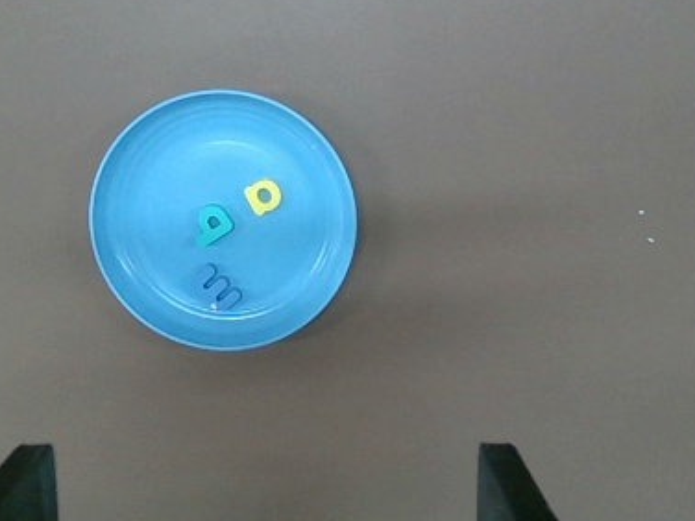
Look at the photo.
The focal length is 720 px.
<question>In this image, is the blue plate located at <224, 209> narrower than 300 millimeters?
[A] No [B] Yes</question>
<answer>B</answer>
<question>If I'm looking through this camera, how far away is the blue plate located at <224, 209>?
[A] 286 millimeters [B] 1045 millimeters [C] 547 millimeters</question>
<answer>C</answer>
